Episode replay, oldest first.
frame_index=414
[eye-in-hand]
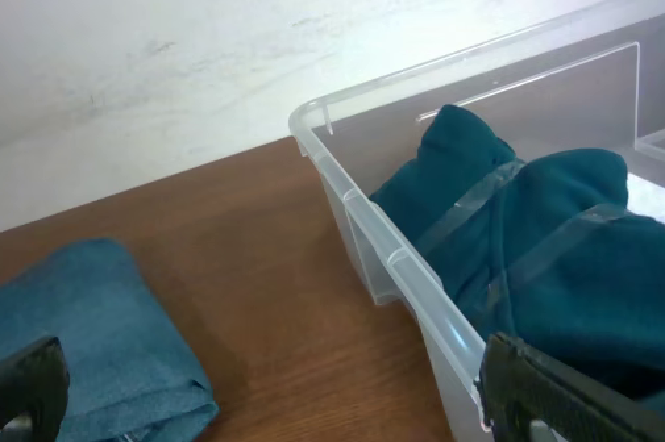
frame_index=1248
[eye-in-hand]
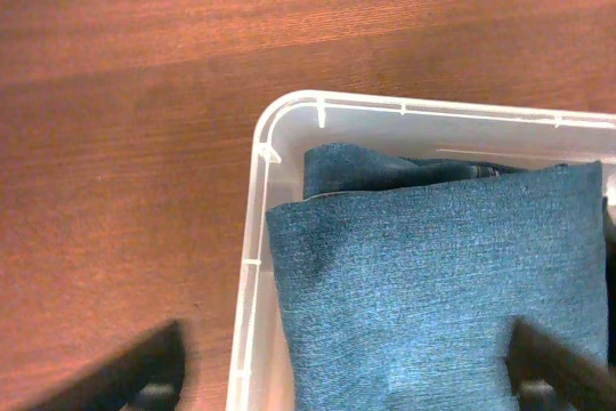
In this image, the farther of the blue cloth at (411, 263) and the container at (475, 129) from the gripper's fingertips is the container.
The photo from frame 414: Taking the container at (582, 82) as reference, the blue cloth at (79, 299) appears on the left side in the photo.
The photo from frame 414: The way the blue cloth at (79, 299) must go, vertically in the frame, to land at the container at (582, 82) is up.
